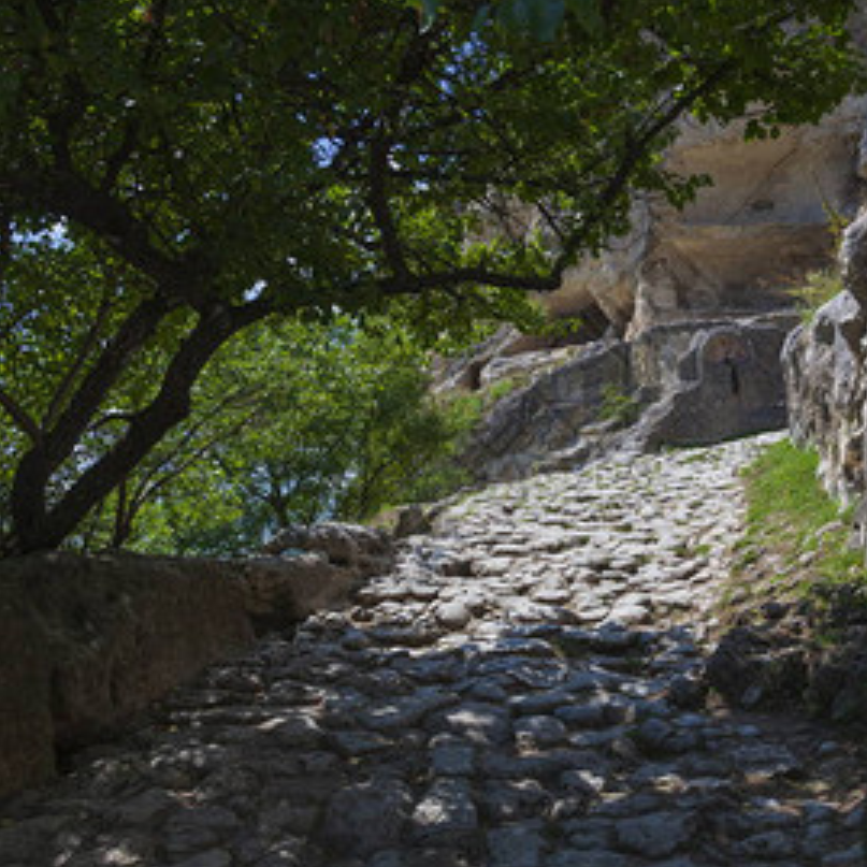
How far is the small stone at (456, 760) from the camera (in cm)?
526.4
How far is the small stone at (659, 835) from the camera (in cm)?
418.8
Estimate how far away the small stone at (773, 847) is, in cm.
401.6
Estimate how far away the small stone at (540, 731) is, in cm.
572.1
